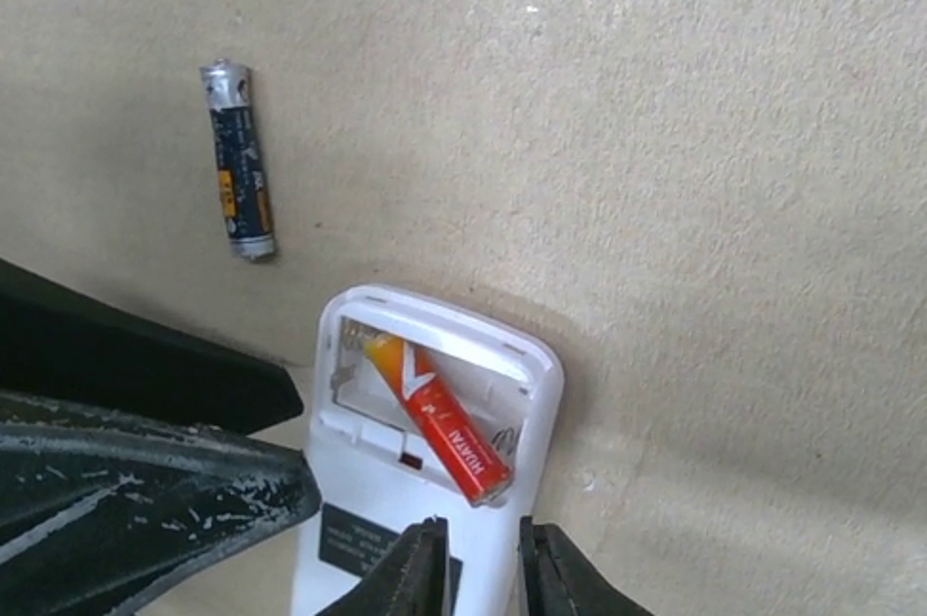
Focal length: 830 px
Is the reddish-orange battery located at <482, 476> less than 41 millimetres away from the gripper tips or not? yes
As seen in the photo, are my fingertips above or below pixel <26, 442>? The fingertips appear below pixel <26, 442> in the photo.
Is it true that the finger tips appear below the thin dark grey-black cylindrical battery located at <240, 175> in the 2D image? Yes.
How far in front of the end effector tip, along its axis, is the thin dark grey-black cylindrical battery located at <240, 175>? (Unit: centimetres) That'd be 7.7 centimetres.
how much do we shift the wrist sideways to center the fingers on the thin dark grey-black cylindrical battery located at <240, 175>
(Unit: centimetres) 5.4 centimetres to the left, more or less.
